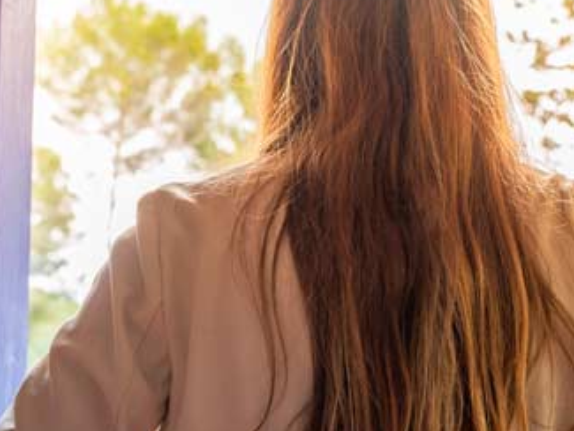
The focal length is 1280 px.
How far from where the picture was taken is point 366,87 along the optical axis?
1.14m

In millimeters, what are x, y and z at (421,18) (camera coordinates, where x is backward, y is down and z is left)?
(-1155, -176, -121)

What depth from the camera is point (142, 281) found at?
1.14m

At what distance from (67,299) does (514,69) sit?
2.34 meters

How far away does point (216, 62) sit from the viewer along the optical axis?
18.1 feet

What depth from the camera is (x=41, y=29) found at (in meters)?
5.37

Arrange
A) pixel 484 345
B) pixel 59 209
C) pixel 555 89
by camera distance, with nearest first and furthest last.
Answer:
pixel 484 345, pixel 555 89, pixel 59 209

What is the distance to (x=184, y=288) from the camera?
3.70ft

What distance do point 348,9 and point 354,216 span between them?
0.20 m

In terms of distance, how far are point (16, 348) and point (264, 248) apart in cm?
82

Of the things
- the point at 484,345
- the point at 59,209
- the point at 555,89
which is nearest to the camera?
the point at 484,345

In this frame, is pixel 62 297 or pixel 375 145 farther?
pixel 62 297

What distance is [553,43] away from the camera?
3.87 meters

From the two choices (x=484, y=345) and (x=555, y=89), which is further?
(x=555, y=89)

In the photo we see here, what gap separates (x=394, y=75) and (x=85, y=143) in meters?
4.44

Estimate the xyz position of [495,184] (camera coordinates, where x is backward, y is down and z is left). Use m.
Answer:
(-1.11, -0.03, -0.18)

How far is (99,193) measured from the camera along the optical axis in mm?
5414

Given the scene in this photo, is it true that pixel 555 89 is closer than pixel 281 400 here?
No

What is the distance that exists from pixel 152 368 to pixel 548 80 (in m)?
2.90

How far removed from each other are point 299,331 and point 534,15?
2999 millimetres

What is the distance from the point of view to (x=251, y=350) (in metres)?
1.09

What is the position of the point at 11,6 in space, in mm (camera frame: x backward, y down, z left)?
(-1857, -294, 388)

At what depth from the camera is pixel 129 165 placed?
5.45 metres
